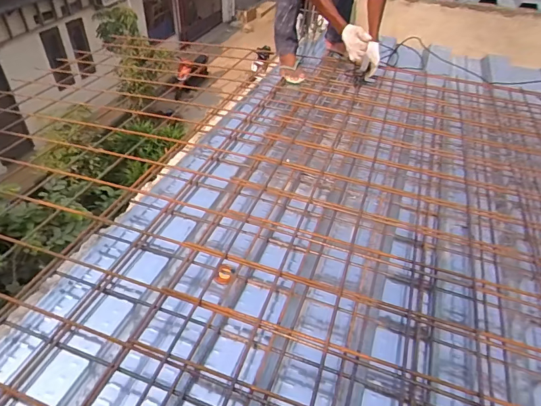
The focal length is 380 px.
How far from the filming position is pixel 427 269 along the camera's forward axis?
1.018m

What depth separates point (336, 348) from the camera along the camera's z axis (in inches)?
32.83

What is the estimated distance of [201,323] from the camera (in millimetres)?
882

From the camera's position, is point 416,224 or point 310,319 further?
point 416,224

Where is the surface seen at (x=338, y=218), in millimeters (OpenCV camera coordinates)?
(222, 50, 1246)

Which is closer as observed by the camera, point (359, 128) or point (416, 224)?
point (416, 224)

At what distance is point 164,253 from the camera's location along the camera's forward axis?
1036 mm

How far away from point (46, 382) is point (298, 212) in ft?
2.441

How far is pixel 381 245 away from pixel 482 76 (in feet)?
5.768

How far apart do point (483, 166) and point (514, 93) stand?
806 mm

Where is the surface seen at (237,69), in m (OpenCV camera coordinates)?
(-0.182, -0.727, 2.073)

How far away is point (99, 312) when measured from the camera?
881mm

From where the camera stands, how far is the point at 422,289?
956 mm

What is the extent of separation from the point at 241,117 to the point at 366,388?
1.243 meters

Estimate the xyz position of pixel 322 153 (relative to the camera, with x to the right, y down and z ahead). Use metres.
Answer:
(0.188, -0.181, 1.383)

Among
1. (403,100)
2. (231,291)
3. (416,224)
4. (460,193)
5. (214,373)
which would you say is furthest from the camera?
(403,100)

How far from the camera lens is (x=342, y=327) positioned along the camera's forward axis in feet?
3.023

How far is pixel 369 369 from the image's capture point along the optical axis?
80.6 cm

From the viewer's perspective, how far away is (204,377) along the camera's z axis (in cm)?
77.1

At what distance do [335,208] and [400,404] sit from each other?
58.3 cm

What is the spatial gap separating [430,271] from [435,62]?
1867 millimetres

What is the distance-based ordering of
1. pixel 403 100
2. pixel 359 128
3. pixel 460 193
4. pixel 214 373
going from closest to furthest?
1. pixel 214 373
2. pixel 460 193
3. pixel 359 128
4. pixel 403 100

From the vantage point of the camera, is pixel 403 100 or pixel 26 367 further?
pixel 403 100
